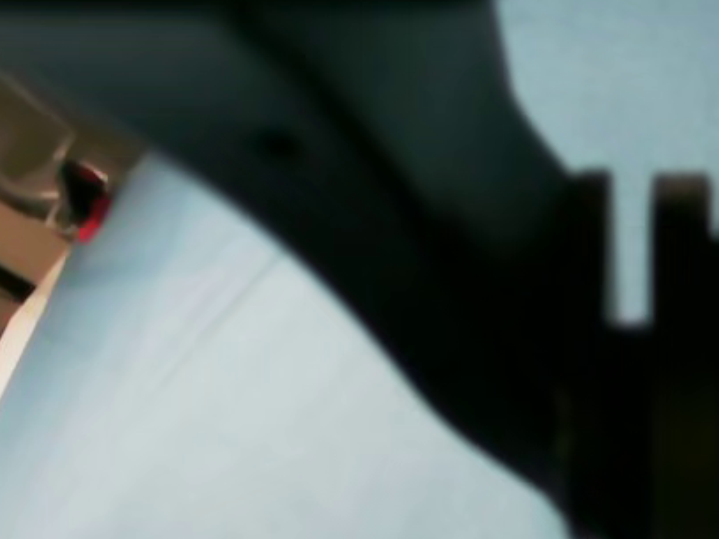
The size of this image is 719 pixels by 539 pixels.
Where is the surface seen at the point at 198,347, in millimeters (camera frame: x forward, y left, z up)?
(478, 72, -37)

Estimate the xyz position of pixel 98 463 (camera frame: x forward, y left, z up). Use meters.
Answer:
(0.495, 0.119, -0.093)

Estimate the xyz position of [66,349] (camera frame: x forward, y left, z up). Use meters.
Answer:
(0.739, 0.192, -0.059)

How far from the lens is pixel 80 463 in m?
0.52

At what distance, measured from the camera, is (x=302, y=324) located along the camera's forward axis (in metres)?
0.38

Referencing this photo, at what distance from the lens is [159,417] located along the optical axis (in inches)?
17.98

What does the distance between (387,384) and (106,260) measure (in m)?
0.57

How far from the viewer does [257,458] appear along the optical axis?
33.8cm

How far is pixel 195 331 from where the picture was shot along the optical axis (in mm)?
500

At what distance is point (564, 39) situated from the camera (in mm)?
331

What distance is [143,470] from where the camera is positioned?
43.1 cm

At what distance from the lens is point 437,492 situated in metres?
0.23

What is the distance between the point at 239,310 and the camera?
459 millimetres

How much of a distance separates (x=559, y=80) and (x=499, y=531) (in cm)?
17.0
